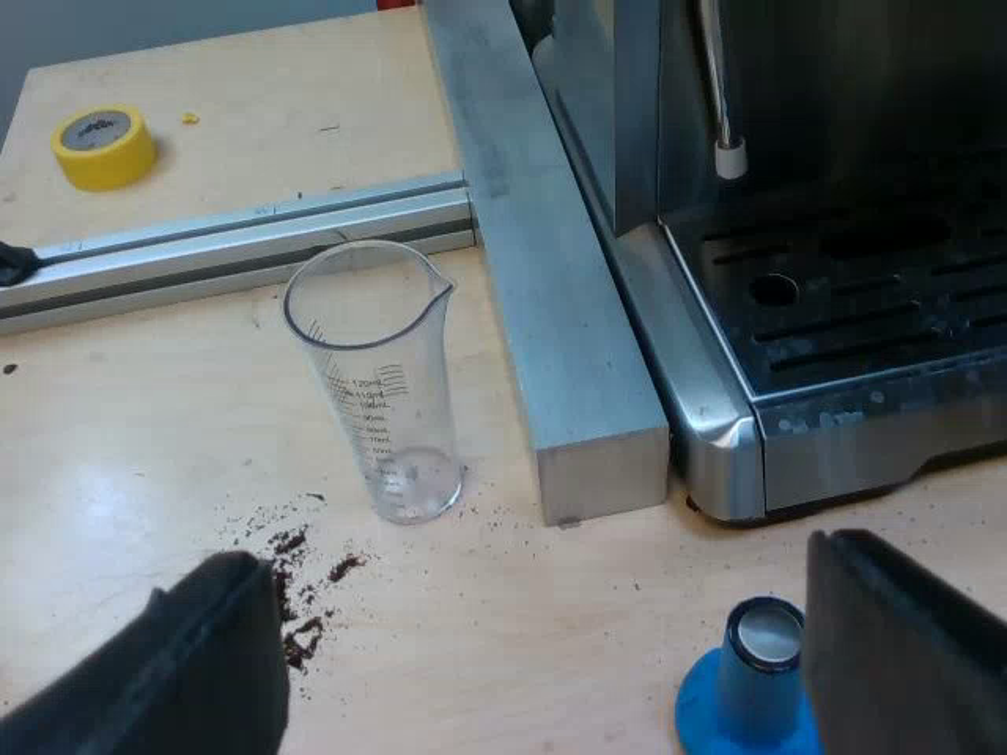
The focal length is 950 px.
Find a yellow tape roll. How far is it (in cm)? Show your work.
Pixel: (104, 147)
Opposite edges: (58, 165), (149, 134)
Apparent size = √((149 - 58)² + (165 - 134)²) = 96 px
Real size ≈ 5.5 cm
Distance = focal length × real size / apparent size = 950 × 5.5 / 96 = 54.4 cm
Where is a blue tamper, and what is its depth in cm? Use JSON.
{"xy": [752, 680], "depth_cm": 27.5}
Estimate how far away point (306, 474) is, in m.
0.419
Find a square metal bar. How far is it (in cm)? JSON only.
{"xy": [543, 268], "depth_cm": 41.9}
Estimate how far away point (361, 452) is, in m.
0.362
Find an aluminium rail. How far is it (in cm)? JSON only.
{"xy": [221, 246], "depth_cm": 48.4}
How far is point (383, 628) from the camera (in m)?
0.366
